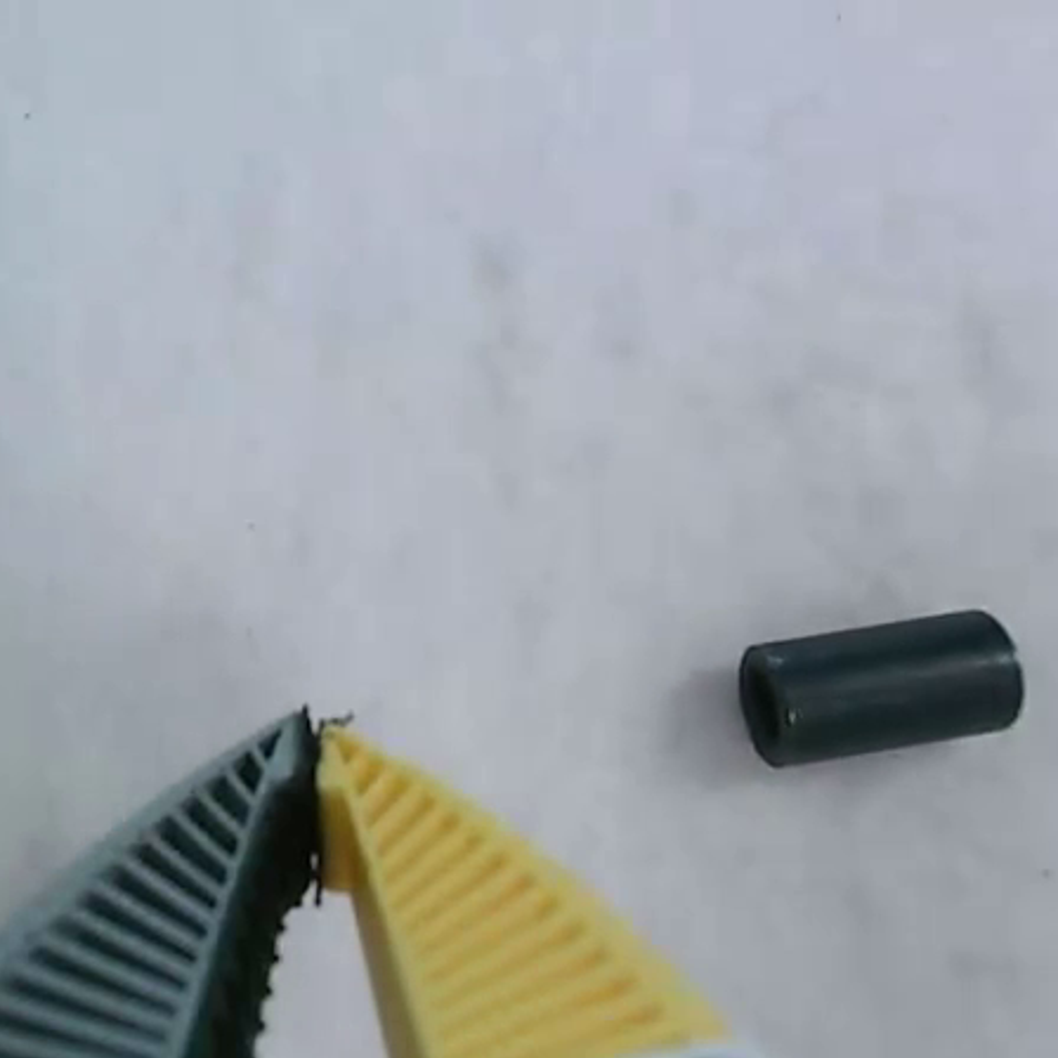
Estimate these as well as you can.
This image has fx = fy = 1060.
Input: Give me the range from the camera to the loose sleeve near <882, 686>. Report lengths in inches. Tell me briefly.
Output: Looks like 6.1 in.
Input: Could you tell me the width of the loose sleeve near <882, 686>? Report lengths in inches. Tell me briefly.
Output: Just about 0.7 in.
